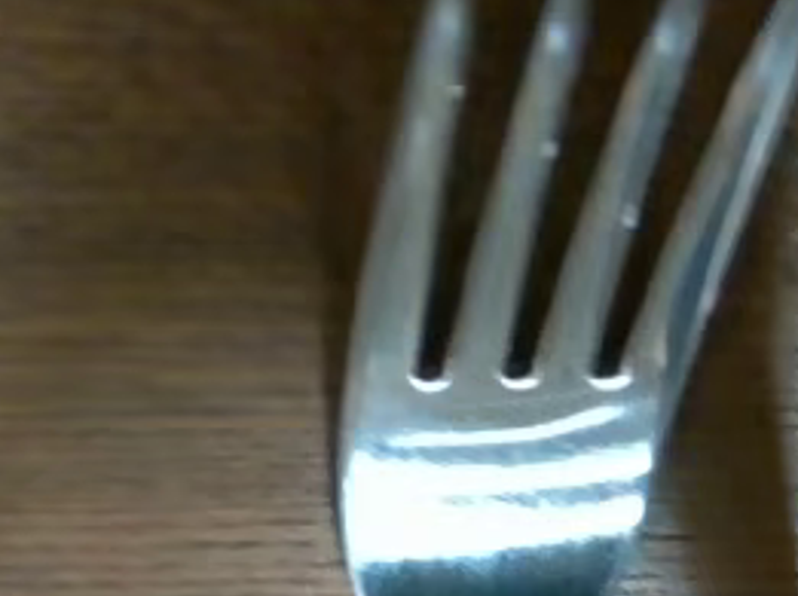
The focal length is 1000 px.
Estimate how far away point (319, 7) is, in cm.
6.8
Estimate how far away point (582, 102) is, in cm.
7.1
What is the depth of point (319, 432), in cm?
8.5
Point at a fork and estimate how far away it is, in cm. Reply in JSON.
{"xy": [499, 456], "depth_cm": 8.1}
